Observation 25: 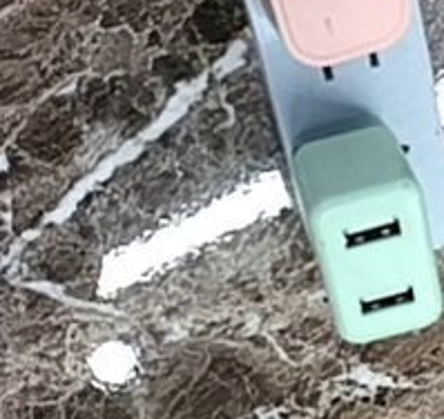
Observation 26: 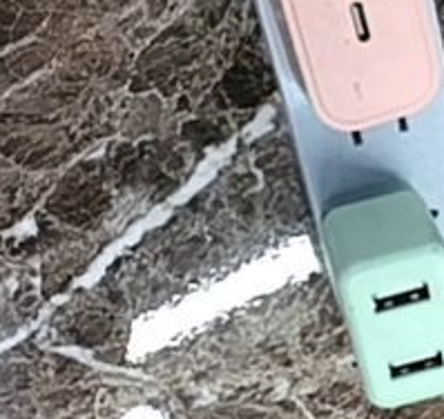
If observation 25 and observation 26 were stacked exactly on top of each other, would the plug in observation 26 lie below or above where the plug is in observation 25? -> Below
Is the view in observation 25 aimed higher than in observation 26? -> No
